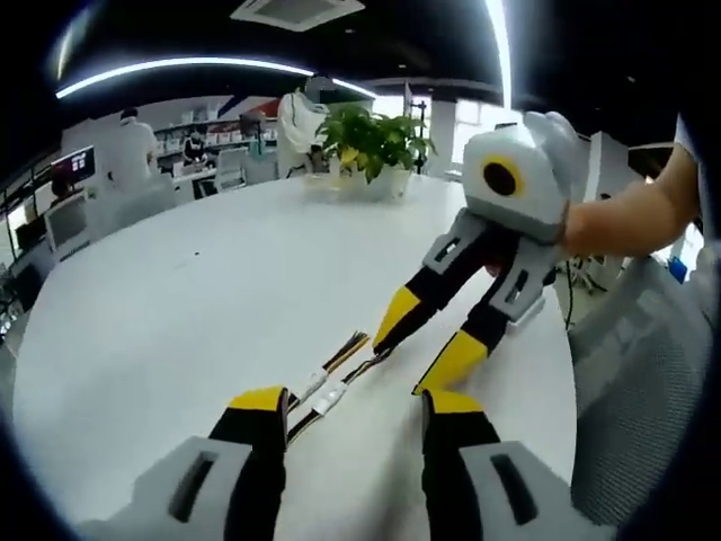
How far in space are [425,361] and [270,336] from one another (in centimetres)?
15.2

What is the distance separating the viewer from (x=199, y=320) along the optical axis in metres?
0.23

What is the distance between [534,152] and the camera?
9.3 cm

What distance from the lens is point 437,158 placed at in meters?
4.75

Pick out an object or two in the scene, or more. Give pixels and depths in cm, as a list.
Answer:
- round white table [169, 293]: 26.1 cm

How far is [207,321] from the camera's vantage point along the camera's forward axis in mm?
227

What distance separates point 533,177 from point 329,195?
29.60 inches

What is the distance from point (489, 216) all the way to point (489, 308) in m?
0.07

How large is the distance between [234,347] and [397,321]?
157mm

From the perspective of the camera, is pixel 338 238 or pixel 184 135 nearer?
pixel 338 238

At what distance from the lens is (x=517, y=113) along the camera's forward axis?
3.31 meters

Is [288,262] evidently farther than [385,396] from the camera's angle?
Yes

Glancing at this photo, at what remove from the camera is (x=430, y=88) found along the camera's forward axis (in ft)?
13.36

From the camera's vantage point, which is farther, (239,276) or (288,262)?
(288,262)

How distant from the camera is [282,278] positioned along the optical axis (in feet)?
1.02

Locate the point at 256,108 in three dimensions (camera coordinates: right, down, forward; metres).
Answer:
(-2.511, -4.202, 4.334)

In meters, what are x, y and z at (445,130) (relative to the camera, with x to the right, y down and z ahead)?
(2.008, -3.449, 4.437)

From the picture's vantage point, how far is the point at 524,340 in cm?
22.8
